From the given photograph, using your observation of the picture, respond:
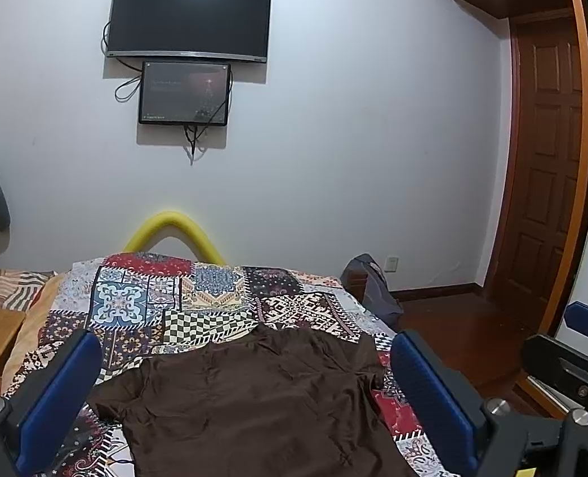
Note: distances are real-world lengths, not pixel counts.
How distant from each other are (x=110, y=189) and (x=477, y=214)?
7.483ft

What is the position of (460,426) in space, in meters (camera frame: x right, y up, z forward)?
(0.043, -0.045, 0.069)

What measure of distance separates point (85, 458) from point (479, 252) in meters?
2.589

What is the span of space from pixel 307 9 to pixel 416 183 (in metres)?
1.134

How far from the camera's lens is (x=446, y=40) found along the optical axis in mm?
1757

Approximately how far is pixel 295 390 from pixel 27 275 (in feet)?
3.094

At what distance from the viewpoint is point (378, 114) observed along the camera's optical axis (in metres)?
1.745

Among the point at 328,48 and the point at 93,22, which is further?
the point at 328,48

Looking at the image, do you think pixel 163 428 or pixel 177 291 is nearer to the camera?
pixel 163 428

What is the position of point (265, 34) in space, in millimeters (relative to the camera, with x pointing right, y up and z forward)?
(-102, 928, 1381)

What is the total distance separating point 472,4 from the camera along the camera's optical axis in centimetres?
174.6

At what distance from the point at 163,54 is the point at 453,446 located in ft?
5.180

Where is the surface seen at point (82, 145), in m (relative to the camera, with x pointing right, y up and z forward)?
(-0.950, 0.430, 1.324)

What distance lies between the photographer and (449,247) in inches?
86.22

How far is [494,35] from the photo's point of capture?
1.872m

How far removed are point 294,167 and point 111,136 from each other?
0.886 meters

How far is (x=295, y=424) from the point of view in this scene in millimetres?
410

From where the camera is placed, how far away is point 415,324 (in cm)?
189.8

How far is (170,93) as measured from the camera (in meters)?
1.325

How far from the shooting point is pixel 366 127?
1.745 meters

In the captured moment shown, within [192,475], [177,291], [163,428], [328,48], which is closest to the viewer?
[192,475]

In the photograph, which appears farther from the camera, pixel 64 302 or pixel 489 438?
pixel 64 302

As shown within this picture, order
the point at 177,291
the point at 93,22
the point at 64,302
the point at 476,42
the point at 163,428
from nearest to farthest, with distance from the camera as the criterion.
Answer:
1. the point at 163,428
2. the point at 64,302
3. the point at 177,291
4. the point at 93,22
5. the point at 476,42
